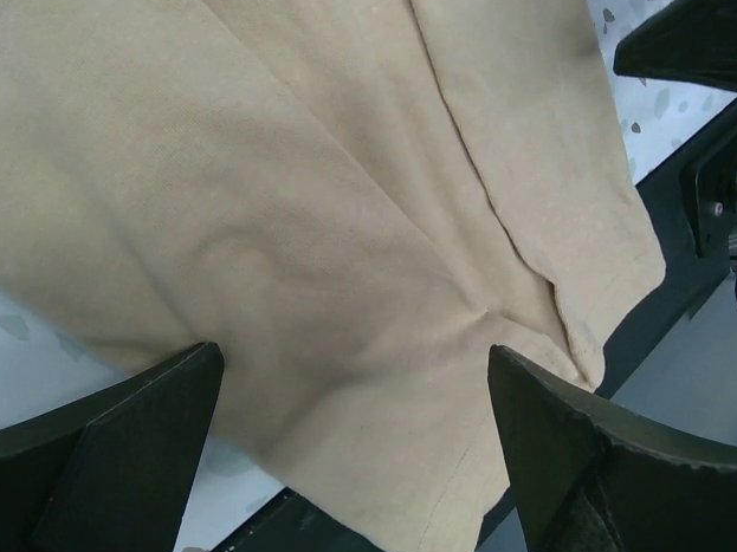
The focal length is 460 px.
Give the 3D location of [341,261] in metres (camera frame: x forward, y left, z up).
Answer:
(0.162, 0.009, 0.005)

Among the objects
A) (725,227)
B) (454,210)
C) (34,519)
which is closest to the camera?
(34,519)

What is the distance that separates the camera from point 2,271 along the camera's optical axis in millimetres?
118

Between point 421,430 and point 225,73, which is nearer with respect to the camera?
point 225,73

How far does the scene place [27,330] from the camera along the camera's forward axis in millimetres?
124

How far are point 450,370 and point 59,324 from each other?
142mm

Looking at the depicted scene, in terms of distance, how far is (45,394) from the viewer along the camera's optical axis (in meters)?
0.129

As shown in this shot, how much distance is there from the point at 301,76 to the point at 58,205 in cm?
8.0

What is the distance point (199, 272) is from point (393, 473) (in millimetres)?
114

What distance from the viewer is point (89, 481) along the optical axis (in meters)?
0.080

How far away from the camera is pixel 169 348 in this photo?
14.1 cm

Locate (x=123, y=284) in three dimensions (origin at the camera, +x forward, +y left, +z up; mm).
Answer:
(130, 69, -2)

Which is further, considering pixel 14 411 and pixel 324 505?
pixel 324 505

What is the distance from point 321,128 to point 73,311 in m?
0.090

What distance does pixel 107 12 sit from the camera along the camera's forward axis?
117mm

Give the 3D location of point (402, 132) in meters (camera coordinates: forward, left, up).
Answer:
(0.172, -0.013, 0.053)

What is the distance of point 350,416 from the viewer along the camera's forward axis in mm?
178

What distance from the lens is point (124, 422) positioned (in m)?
0.092

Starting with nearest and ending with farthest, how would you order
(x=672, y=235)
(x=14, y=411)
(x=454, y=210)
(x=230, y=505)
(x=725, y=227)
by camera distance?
(x=14, y=411) → (x=230, y=505) → (x=454, y=210) → (x=672, y=235) → (x=725, y=227)

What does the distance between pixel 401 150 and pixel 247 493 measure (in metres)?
0.139

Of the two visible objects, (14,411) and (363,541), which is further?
(363,541)

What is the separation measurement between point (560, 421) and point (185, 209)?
0.366 feet

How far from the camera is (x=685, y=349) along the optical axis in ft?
1.120
